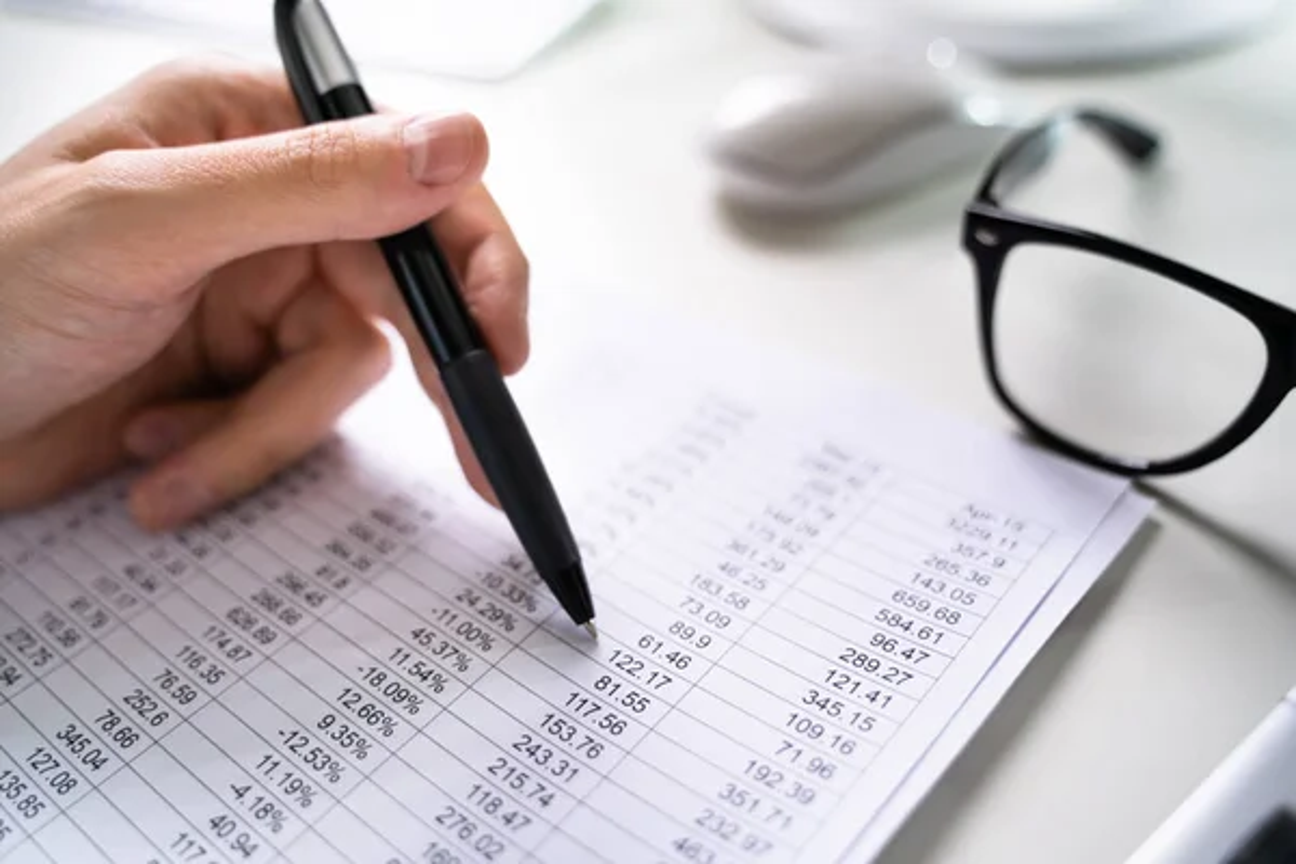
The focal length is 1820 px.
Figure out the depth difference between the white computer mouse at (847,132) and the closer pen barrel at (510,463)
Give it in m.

~0.102 meters

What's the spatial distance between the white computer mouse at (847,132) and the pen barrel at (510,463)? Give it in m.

~0.148 meters

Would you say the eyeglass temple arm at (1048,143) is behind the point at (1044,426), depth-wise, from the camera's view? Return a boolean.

True

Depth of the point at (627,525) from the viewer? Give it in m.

~0.362 meters

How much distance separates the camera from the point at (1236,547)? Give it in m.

~0.352 meters

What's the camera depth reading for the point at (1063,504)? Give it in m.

~0.357 meters

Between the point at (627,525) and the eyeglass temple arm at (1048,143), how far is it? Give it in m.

~0.165 meters

